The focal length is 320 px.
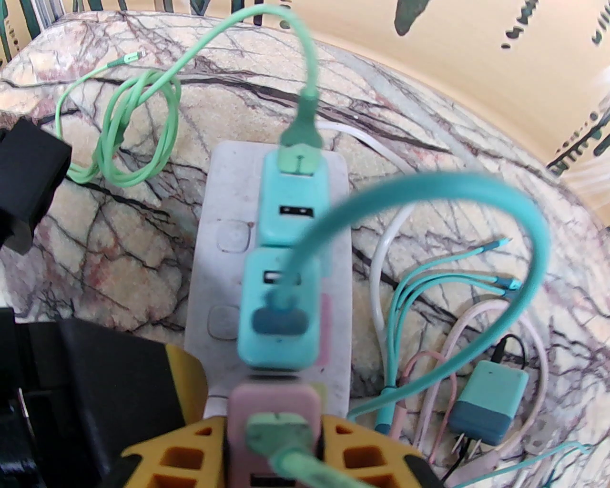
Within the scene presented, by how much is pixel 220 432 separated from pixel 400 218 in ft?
0.578

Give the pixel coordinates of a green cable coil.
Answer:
[137, 127]

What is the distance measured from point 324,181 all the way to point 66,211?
0.173 meters

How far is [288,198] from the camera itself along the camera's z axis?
4.46 inches

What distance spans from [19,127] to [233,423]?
0.133 metres

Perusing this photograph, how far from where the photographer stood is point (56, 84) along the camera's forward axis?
226 mm

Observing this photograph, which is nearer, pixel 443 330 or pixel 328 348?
pixel 328 348

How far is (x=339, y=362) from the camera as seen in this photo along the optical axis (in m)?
0.139

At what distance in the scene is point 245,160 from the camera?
0.560 feet

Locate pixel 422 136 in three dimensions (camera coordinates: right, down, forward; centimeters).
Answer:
(12.5, -9.3, 23.7)

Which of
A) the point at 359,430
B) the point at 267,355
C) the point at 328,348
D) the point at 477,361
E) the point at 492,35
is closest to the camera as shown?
the point at 359,430

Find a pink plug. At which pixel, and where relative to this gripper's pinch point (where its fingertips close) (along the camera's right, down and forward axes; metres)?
(274,397), offset (-0.002, -0.010, -0.013)

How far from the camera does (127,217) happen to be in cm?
18.5

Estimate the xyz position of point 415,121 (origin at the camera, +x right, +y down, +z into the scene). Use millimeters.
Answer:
(123, -109, 242)

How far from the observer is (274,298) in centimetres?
9.8

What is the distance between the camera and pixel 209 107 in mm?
223

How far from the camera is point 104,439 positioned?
0.067 metres

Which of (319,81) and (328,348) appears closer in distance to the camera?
(328,348)

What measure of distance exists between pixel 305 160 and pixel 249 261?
0.040 meters
